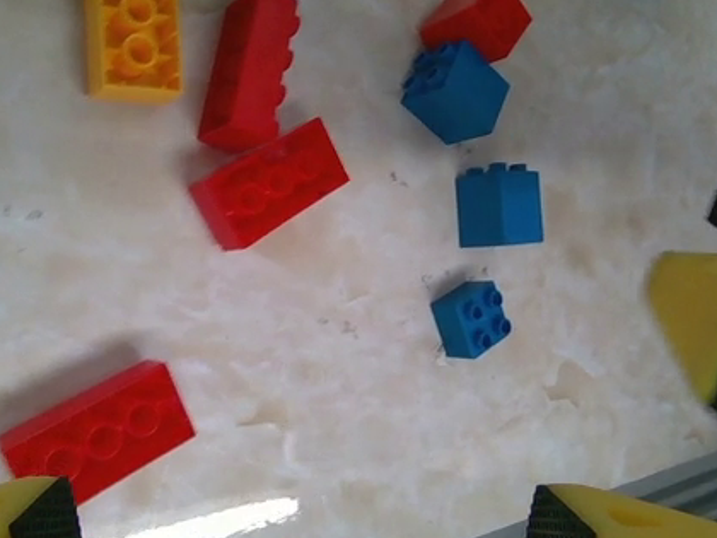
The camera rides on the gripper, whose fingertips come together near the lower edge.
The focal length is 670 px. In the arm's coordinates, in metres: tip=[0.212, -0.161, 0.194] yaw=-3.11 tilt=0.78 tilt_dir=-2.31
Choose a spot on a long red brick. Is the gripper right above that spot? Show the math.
Long red brick: at (96, 429)
Spot straight below the gripper: (18, 391)
Gap right in the picture ≈ 0.023 m
Gap up in the picture ≈ -0.012 m
Picture right, in the arm's axes = (cos(yaw), sin(yaw)) = (cos(-3.11), sin(-3.11)) = (-1.000, -0.032)
Picture up, in the arm's axes = (-sin(yaw), cos(yaw)) = (0.032, -1.000)
Move = gap right × picture right + gap up × picture up = 0.023 × (-1.000, -0.032) + (-0.012) × (0.032, -1.000) = (-0.023, 0.011) m
New position = tip + move = (0.212, -0.161) + (-0.023, 0.011) = (0.189, -0.150) m
Length of the move = √((-0.023)² + 0.011²) = 0.025 m
Lined up (within 0.02 m)? 0.025 ≥ 0.02, so no
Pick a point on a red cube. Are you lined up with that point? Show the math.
Red cube: at (478, 16)
Spot straight below the gripper: (18, 391)
Gap right in the picture ≈ 0.195 m
Gap up in the picture ≈ 0.174 m
Picture right, in the arm's axes = (cos(yaw), sin(yaw)) = (cos(-3.11), sin(-3.11)) = (-1.000, -0.032)
Picture up, in the arm's axes = (-sin(yaw), cos(yaw)) = (0.032, -1.000)
Move = gap right × picture right + gap up × picture up = 0.195 × (-1.000, -0.032) + 0.174 × (0.032, -1.000) = (-0.189, -0.180) m
New position = tip + move = (0.212, -0.161) + (-0.189, -0.180) = (0.023, -0.341) m
Length of the move = √((-0.189)² + (-0.180)²) = 0.261 m
Lined up (within 0.02 m)? 0.261 ≥ 0.02, so no
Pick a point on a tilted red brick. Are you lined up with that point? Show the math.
Tilted red brick: at (244, 62)
Spot straight below the gripper: (18, 391)
Gap right in the picture ≈ 0.074 m
Gap up in the picture ≈ 0.129 m
Picture right, in the arm's axes = (cos(yaw), sin(yaw)) = (cos(-3.11), sin(-3.11)) = (-1.000, -0.032)
Picture up, in the arm's axes = (-sin(yaw), cos(yaw)) = (0.032, -1.000)
Move = gap right × picture right + gap up × picture up = 0.074 × (-1.000, -0.032) + 0.129 × (0.032, -1.000) = (-0.070, -0.131) m
New position = tip + move = (0.212, -0.161) + (-0.070, -0.131) = (0.142, -0.292) m
Length of the move = √((-0.070)² + (-0.131)²) = 0.149 m
Lined up (within 0.02 m)? 0.149 ≥ 0.02, so no
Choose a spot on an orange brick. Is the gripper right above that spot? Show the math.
Orange brick: at (134, 7)
Spot straight below the gripper: (18, 391)
Gap right in the picture ≈ 0.034 m
Gap up in the picture ≈ 0.146 m
Picture right, in the arm's axes = (cos(yaw), sin(yaw)) = (cos(-3.11), sin(-3.11)) = (-1.000, -0.032)
Picture up, in the arm's axes = (-sin(yaw), cos(yaw)) = (0.032, -1.000)
Move = gap right × picture right + gap up × picture up = 0.034 × (-1.000, -0.032) + 0.146 × (0.032, -1.000) = (-0.029, -0.147) m
New position = tip + move = (0.212, -0.161) + (-0.029, -0.147) = (0.183, -0.308) m
Length of the move = √((-0.029)² + (-0.147)²) = 0.150 m
Lined up (within 0.02 m)? 0.150 ≥ 0.02, so no
